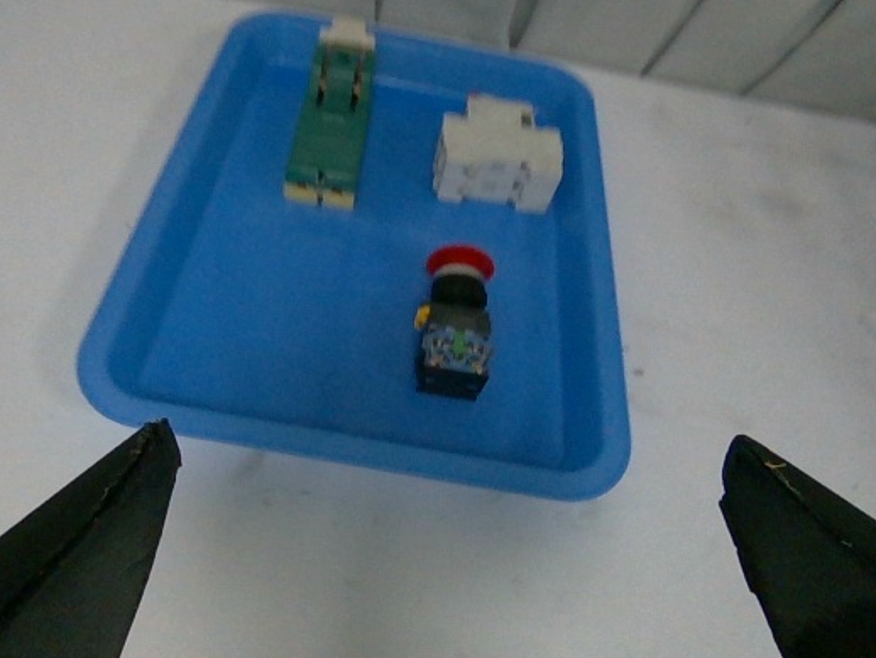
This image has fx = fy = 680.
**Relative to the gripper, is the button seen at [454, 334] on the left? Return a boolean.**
False

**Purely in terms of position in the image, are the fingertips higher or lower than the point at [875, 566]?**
Higher.

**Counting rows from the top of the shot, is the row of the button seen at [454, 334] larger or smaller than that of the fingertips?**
Smaller.

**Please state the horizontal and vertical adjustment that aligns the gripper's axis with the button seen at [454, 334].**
Right by 0.030 metres, down by 0.123 metres.

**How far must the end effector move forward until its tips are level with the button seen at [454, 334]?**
0.208 metres.

